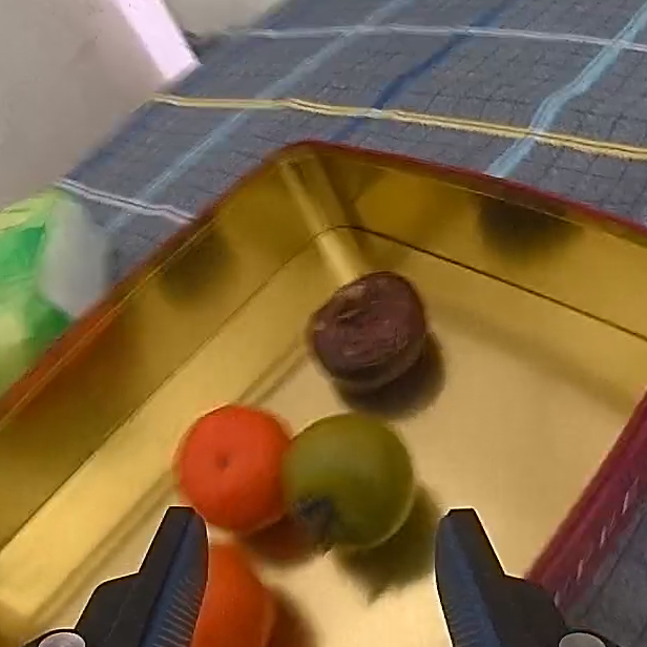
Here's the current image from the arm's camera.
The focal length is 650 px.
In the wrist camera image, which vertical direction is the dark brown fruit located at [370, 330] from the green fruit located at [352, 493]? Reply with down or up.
Up

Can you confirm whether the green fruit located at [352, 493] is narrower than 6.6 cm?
Yes

